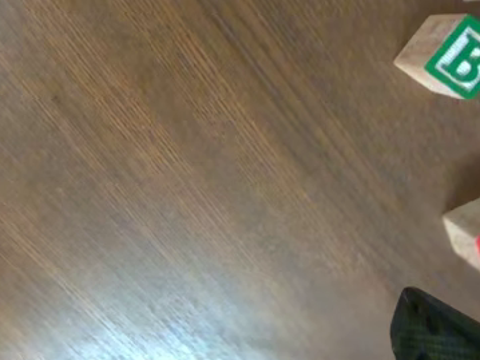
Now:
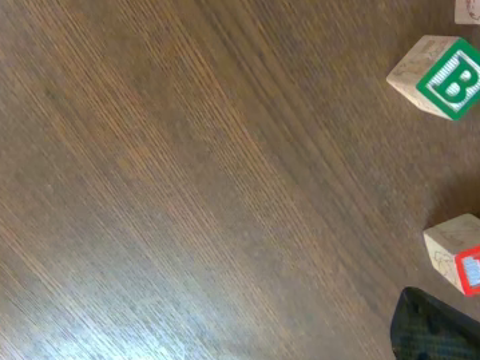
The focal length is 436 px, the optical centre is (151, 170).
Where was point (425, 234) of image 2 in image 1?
[445, 218]
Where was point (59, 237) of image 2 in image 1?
[74, 241]
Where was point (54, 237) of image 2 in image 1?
[68, 241]
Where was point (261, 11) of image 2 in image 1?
[261, 2]
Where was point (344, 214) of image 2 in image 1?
[359, 202]
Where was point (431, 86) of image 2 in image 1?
[440, 66]
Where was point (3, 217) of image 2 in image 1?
[17, 224]
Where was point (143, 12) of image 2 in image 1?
[143, 12]
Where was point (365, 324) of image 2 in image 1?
[388, 313]
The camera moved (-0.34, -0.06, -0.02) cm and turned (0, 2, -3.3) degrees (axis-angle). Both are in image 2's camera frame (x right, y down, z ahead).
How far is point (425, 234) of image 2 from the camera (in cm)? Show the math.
Same point in image 1: (445, 218)
Lens distortion: small
With the camera's turn undone = (445, 218) rotated by (0, -2, 3.3) degrees = (420, 233)
Shift in x = 420 − 425 = -5 px, too small to triangulate
Depth ≈ 26.8 cm
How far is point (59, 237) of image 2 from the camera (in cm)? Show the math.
Same point in image 1: (74, 241)
Lens distortion: small
With the camera's turn undone = (74, 241) rotated by (0, -2, 3.3) degrees = (54, 236)
Shift in x = 54 − 59 = -5 px, too small to triangulate
Depth ≈ 28.1 cm
